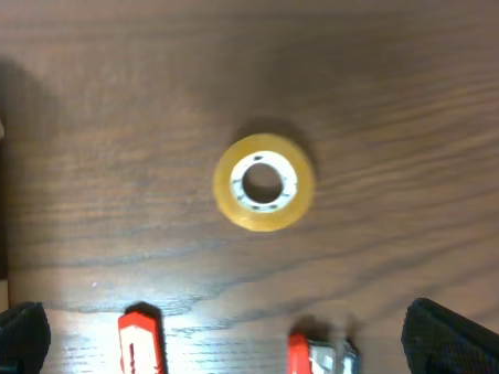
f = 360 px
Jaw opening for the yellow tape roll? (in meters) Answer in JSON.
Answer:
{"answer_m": 0.056}
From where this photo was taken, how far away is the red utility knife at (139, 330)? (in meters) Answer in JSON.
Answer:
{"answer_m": 0.220}
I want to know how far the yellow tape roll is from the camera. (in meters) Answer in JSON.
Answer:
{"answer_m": 0.201}
